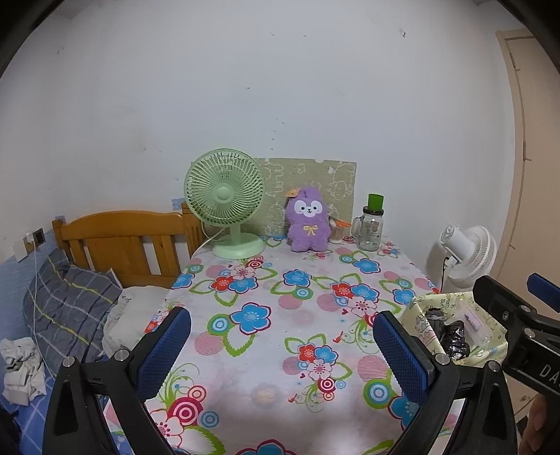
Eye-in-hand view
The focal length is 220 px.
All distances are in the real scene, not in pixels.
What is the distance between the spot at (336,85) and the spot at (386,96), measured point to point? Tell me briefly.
About 19.7 centimeters apart.
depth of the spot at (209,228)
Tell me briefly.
That's 81.5 centimeters.
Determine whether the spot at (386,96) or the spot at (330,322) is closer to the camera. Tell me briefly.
The spot at (330,322) is in front.
